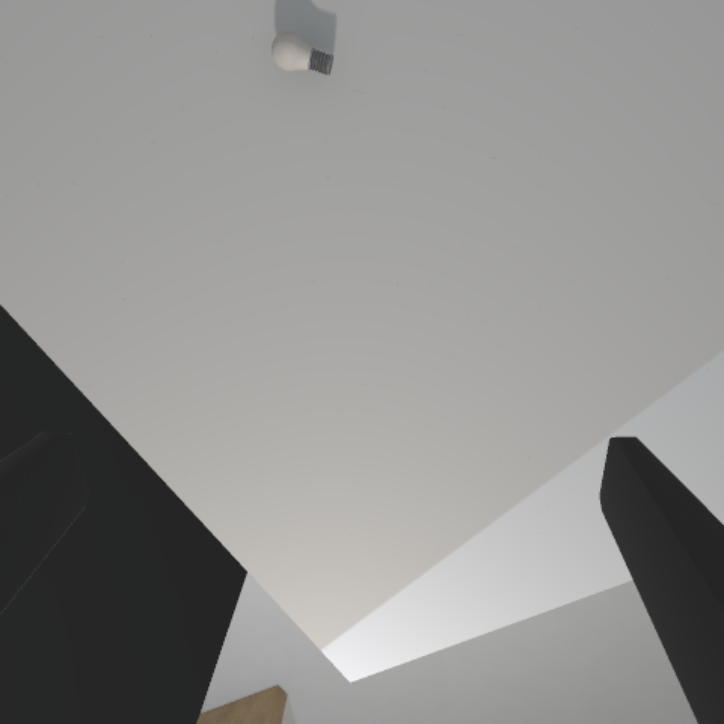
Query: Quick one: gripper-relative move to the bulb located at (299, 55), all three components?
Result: Left 5.5 centimetres, up 7.5 centimetres, forward 29.6 centimetres.
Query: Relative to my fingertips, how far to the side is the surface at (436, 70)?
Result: Right 2.5 centimetres.
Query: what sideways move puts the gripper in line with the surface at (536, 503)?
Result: Right 11.9 centimetres.
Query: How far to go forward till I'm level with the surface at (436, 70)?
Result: 31.5 centimetres.
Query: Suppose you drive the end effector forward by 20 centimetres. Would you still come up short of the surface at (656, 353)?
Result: Yes.
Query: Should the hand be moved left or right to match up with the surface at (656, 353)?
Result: Right.
